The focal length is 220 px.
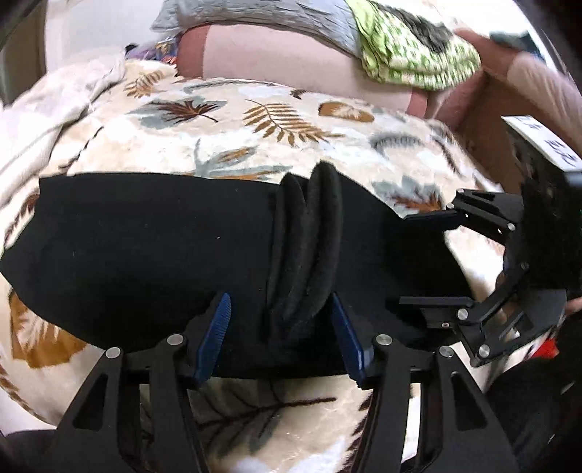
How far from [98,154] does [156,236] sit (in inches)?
5.87

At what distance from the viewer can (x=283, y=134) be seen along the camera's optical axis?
10.86 inches

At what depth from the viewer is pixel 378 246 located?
0.516ft

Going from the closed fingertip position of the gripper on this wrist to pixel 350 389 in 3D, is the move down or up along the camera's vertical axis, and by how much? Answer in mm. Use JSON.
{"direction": "down", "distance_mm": 59}

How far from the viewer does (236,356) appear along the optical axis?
0.105 metres

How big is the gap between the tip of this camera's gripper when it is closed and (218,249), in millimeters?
47

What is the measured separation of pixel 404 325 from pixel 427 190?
0.232 m

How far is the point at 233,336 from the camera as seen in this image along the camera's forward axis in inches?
4.33

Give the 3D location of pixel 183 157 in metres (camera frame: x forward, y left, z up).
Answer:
(0.210, 0.102, 0.085)

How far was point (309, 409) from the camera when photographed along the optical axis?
0.101m

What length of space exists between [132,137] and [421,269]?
0.316 m

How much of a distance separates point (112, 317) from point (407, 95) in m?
0.796

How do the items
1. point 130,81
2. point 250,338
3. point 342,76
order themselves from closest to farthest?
point 250,338, point 130,81, point 342,76

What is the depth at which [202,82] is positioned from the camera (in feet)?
1.258

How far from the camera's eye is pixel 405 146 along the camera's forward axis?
349mm

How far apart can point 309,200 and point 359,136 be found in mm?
256

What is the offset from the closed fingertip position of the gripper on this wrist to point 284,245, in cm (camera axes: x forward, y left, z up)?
(0.8, -0.4, 3.0)

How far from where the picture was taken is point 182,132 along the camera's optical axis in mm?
240

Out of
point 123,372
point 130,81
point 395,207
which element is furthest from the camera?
point 130,81

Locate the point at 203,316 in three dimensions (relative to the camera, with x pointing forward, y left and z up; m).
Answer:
(0.090, 0.033, -0.035)

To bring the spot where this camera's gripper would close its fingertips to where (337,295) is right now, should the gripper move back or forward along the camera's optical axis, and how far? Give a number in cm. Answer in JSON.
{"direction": "back", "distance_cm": 1.9}

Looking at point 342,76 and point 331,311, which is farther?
point 342,76

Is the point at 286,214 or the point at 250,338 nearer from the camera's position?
the point at 250,338

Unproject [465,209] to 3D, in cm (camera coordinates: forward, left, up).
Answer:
(13.9, -15.6, 2.4)

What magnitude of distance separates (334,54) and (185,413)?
68.9 cm

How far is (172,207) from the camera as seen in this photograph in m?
0.144

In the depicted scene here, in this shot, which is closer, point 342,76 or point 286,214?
point 286,214
